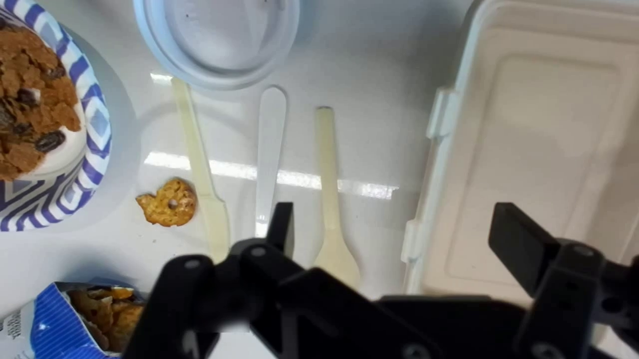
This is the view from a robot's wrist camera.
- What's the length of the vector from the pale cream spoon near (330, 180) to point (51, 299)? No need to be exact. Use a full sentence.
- The real-world distance between the pale cream spoon near (330, 180) and point (51, 299) is approximately 200mm.
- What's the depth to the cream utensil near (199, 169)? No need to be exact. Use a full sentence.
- The distance between the lens and the cream utensil near (199, 169) is 252mm.
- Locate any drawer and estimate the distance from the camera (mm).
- I don't see any drawer in this image.
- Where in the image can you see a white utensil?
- (270, 139)
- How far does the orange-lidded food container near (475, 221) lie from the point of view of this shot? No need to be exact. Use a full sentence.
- I don't see the orange-lidded food container anywhere in the frame.
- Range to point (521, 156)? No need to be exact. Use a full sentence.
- The distance between the lens and point (521, 156) is 244mm.
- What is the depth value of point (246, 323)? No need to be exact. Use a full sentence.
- Measured from the camera, point (246, 323) is 117mm away.
